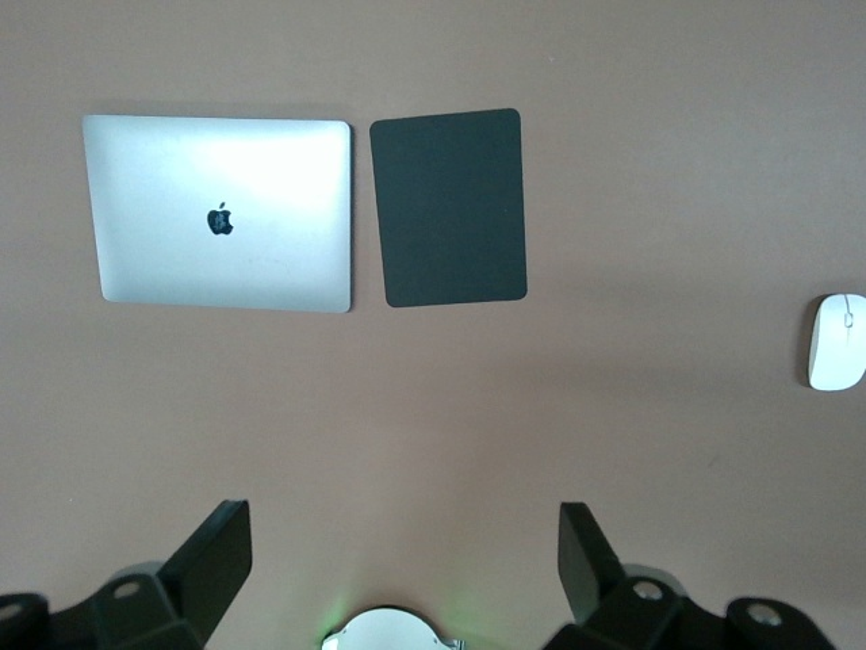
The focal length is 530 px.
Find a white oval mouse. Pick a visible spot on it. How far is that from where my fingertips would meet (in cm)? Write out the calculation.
Where the fingertips would meet: at (404, 529), depth: about 16.4 cm
White oval mouse: at (836, 343), depth: about 57.6 cm
Ahead = object depth - fingertip depth = 57.6 - 16.4 = 41.2 cm
Right of the fingertips: about 45.3 cm
Down from the fingertips: about -4.8 cm
Straight-line distance = sqrt(ahead^2 + right^2 + down^2) = sqrt(41.2^2 + 45.3^2 + (-4.8)^2) = 61.4 cm
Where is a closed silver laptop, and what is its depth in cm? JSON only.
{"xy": [218, 210], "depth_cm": 59.4}
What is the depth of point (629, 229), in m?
0.583
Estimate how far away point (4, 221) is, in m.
0.616
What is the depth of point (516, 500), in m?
0.666
